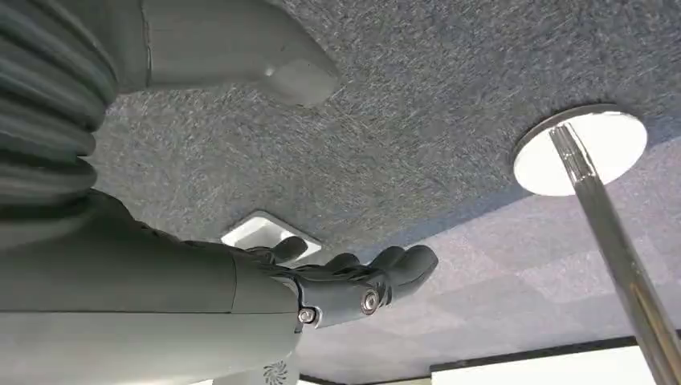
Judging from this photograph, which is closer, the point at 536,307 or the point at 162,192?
the point at 162,192

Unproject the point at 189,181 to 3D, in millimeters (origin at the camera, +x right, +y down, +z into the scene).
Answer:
(-481, -42, 1095)

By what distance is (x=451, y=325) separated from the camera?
5.914 feet

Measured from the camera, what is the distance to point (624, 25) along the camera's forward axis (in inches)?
25.67

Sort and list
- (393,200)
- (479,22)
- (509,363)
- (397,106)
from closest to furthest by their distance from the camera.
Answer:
(479,22) < (397,106) < (393,200) < (509,363)

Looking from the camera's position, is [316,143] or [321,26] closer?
[321,26]

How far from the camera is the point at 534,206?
1061 mm

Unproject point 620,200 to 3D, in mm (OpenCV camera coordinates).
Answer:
(828, 15, 1020)

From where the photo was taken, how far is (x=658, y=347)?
60.2cm

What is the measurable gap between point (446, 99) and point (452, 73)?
0.214ft

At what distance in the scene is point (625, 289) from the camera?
658 millimetres

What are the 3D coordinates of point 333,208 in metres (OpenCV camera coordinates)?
(-0.025, 0.043, 1.140)

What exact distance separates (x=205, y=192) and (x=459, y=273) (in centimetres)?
100.6

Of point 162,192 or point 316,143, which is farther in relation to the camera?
point 162,192

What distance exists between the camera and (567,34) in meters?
0.67

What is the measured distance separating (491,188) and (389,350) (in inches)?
62.15

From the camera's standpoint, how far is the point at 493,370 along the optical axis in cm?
203.4

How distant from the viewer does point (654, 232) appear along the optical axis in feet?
3.67

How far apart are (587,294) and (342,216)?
114.3 centimetres

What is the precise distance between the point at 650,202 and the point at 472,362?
1.53 meters

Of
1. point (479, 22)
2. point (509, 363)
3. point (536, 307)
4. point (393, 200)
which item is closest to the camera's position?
point (479, 22)

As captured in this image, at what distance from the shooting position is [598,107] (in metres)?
0.78

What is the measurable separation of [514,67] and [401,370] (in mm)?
2397
